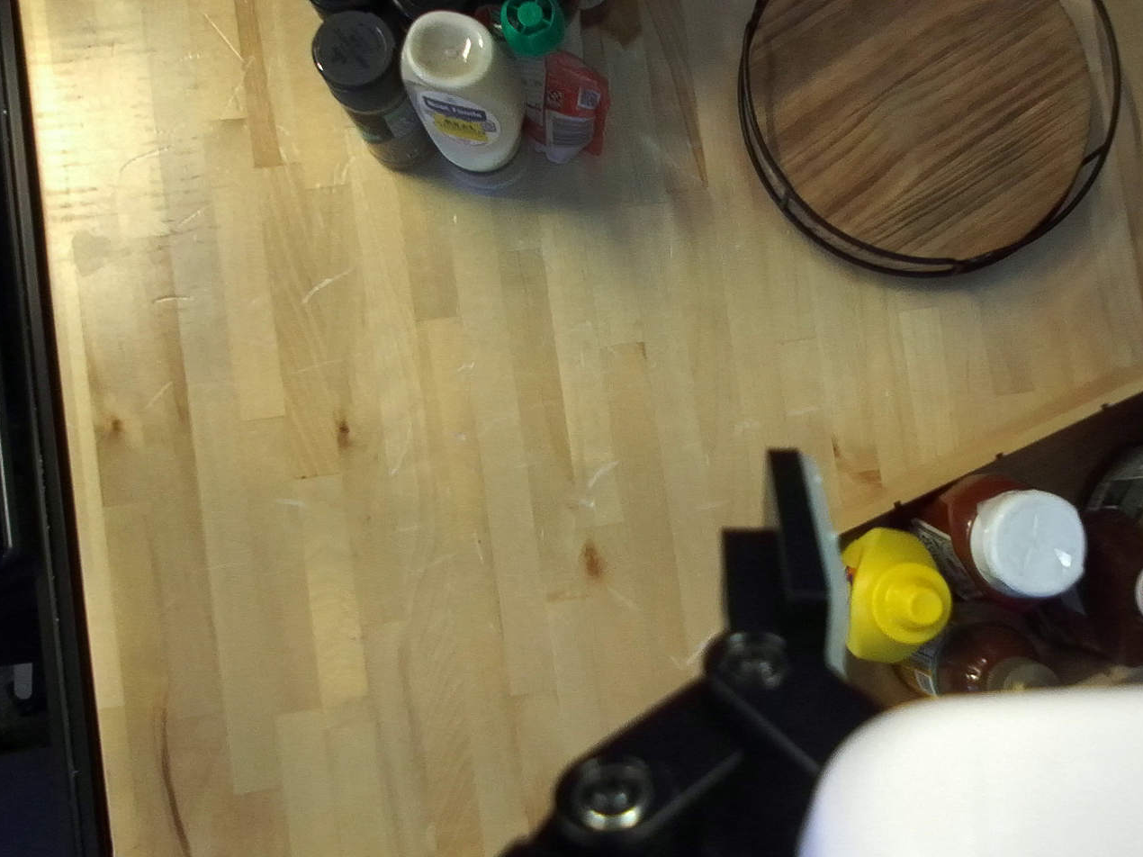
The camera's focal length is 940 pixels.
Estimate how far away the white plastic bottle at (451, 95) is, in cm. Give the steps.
Physical span ≈ 5.8 cm
Endpoints: (416, 111), (514, 69)
Span in the image = √((514 - 416)² + (111 - 69)²) = 107 px
Depth = focal length · physical span / span in the image = 940 · 5.8 / 107 = 51.0 cm
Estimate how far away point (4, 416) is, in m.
0.558
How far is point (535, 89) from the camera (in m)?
0.534
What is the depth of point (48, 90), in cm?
58.5
